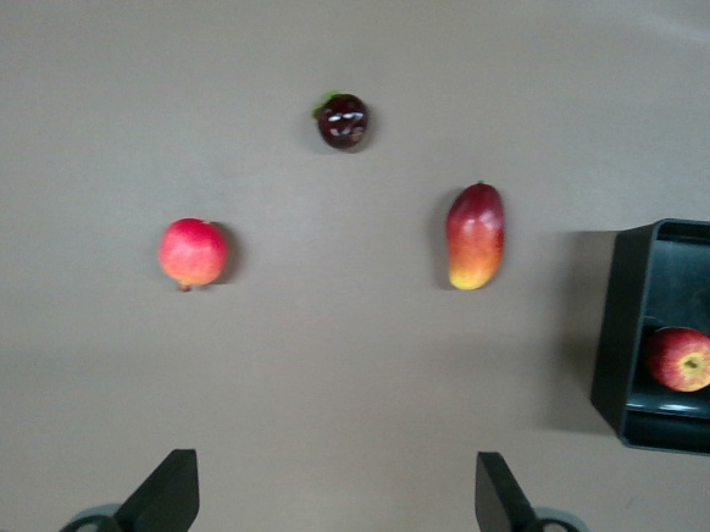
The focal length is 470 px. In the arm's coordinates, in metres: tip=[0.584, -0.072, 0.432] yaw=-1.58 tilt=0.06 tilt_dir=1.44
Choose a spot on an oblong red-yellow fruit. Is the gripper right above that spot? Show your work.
Oblong red-yellow fruit: at (475, 236)
Going straight down, the gripper lands at: (379, 319)
Gap right in the picture ≈ 0.110 m
Gap up in the picture ≈ 0.099 m
Picture right, in the arm's axes = (cos(yaw), sin(yaw)) = (cos(-1.58), sin(-1.58)) = (-0.009, -1.000)
Picture up, in the arm's axes = (-sin(yaw), cos(yaw)) = (1.000, -0.009)
Move = gap right × picture right + gap up × picture up = 0.110 × (-0.009, -1.000) + 0.099 × (1.000, -0.009) = (0.098, -0.111) m
New position = tip + move = (0.584, -0.072) + (0.098, -0.111) = (0.682, -0.183) m
Distance to move = √(0.098² + (-0.111)²) = 0.148 m
Lined up (within 0.02 m)? 0.148 ≥ 0.02, so no
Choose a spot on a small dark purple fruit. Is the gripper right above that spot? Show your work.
Small dark purple fruit: at (340, 122)
Going straight down, the gripper lands at: (379, 319)
Gap right in the picture ≈ -0.037 m
Gap up in the picture ≈ 0.228 m
Picture right, in the arm's axes = (cos(yaw), sin(yaw)) = (cos(-1.58), sin(-1.58)) = (-0.009, -1.000)
Picture up, in the arm's axes = (-sin(yaw), cos(yaw)) = (1.000, -0.009)
Move = gap right × picture right + gap up × picture up = -0.037 × (-0.009, -1.000) + 0.228 × (1.000, -0.009) = (0.228, 0.035) m
New position = tip + move = (0.584, -0.072) + (0.228, 0.035) = (0.812, -0.037) m
Distance to move = √(0.228² + 0.035²) = 0.231 m
Lined up (within 0.02 m)? 0.231 ≥ 0.02, so no
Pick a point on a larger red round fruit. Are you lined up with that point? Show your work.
Larger red round fruit: at (193, 253)
Going straight down, the gripper lands at: (379, 319)
Gap right in the picture ≈ -0.207 m
Gap up in the picture ≈ 0.086 m
Picture right, in the arm's axes = (cos(yaw), sin(yaw)) = (cos(-1.58), sin(-1.58)) = (-0.009, -1.000)
Picture up, in the arm's axes = (-sin(yaw), cos(yaw)) = (1.000, -0.009)
Move = gap right × picture right + gap up × picture up = -0.207 × (-0.009, -1.000) + 0.086 × (1.000, -0.009) = (0.088, 0.206) m
New position = tip + move = (0.584, -0.072) + (0.088, 0.206) = (0.672, 0.134) m
Distance to move = √(0.088² + 0.206²) = 0.224 m
Lined up (within 0.02 m)? 0.224 ≥ 0.02, so no
